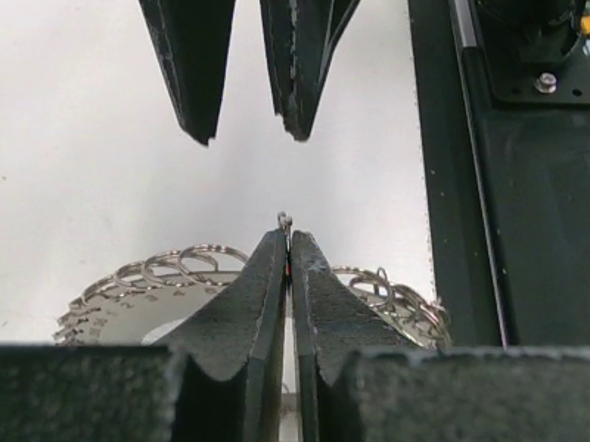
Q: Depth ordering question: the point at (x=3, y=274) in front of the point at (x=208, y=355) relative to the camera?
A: no
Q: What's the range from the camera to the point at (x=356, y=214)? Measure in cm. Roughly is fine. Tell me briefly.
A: Estimated at 34 centimetres.
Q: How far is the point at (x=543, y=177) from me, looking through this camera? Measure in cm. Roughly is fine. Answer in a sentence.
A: That's 35 centimetres.
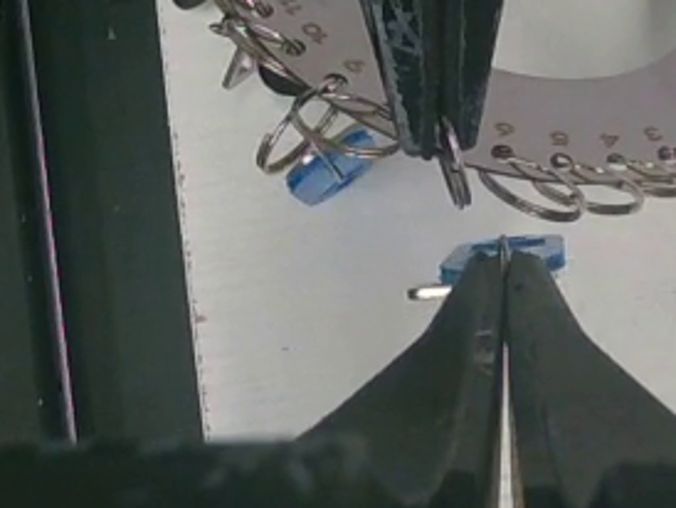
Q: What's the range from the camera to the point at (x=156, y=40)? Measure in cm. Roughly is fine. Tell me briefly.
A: Estimated at 26 centimetres.
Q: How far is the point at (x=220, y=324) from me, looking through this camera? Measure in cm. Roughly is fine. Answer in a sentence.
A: That's 26 centimetres.
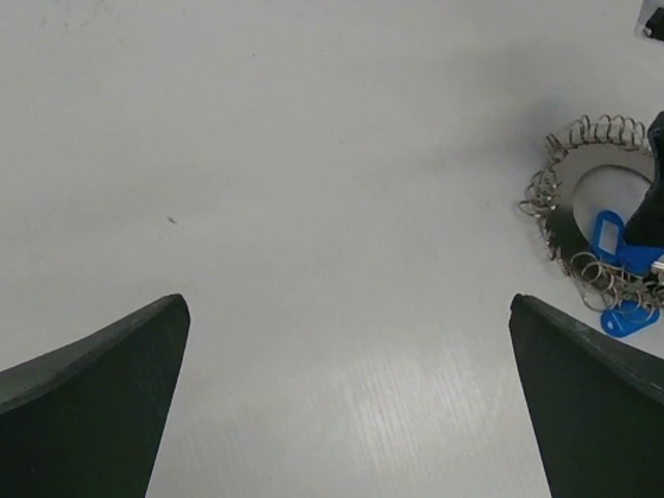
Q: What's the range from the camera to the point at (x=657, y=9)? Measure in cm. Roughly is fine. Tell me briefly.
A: Estimated at 27 centimetres.
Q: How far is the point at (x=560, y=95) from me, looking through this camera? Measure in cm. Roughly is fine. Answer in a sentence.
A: That's 44 centimetres.
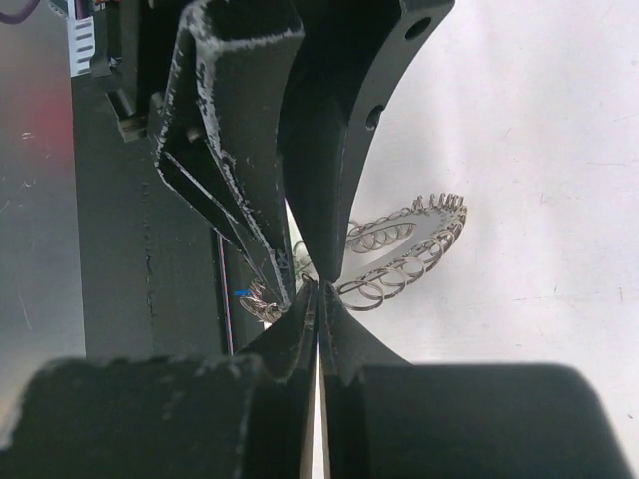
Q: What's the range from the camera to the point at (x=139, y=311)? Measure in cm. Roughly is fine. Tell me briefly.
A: Estimated at 34 centimetres.
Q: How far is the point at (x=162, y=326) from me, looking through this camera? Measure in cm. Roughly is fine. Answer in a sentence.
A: That's 33 centimetres.
